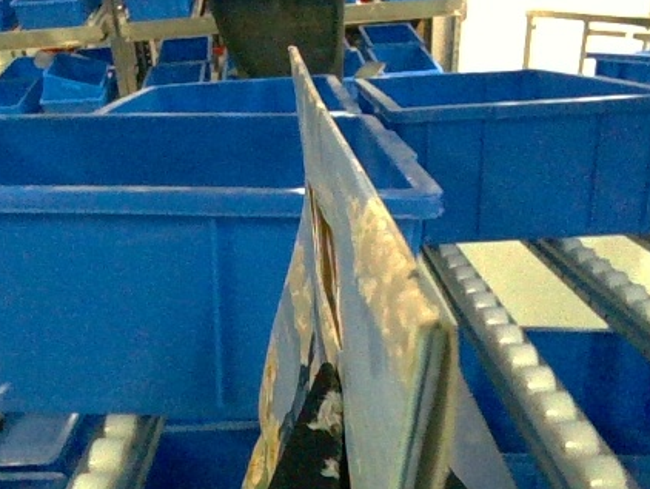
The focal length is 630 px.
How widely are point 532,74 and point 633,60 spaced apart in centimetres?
15.1

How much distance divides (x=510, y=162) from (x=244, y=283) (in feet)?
1.491

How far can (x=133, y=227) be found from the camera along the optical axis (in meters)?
0.363

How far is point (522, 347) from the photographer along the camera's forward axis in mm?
528

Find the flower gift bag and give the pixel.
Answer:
(356, 326)

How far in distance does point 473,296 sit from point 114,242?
15.73 inches

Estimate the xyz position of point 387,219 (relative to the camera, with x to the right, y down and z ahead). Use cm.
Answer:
(0.8, -0.3, 8.1)

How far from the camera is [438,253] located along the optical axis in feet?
2.519

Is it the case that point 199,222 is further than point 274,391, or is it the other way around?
point 199,222

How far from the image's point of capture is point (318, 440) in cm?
7.8

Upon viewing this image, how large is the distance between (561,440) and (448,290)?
31.3cm

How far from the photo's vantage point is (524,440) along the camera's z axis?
18.16 inches

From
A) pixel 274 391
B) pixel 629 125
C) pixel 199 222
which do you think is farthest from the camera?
pixel 629 125

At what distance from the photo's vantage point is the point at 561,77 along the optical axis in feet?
3.260

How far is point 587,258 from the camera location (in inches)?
28.93

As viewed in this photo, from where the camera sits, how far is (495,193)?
742 mm

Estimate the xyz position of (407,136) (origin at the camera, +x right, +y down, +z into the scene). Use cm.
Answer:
(9.2, -12.2, 71.6)

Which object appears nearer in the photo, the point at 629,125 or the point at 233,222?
the point at 233,222
